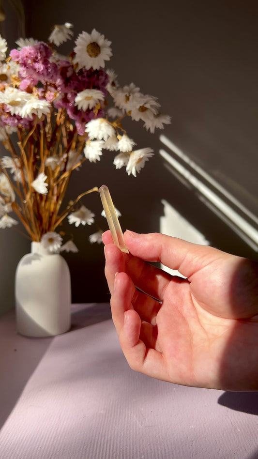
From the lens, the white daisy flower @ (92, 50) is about 549mm away.
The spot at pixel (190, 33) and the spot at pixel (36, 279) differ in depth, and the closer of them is the spot at pixel (36, 279).
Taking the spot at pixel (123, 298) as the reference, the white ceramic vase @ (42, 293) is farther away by 198mm.
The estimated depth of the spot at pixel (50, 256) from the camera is 643mm.
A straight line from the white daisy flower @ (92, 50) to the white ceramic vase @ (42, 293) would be 284mm long.
